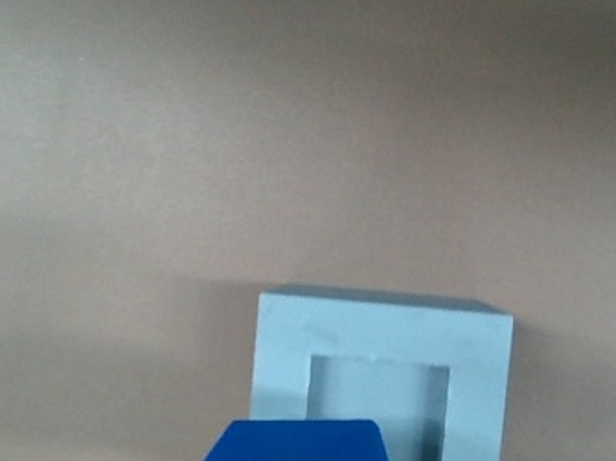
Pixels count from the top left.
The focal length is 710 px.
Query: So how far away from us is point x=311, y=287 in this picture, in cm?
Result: 31.9 cm
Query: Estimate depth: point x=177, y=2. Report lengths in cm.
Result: 33.8 cm
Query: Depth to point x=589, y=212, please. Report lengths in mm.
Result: 322 mm
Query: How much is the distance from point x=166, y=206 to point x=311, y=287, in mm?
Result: 79 mm
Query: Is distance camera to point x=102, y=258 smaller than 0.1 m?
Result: no
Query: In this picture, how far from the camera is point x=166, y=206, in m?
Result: 0.336 m
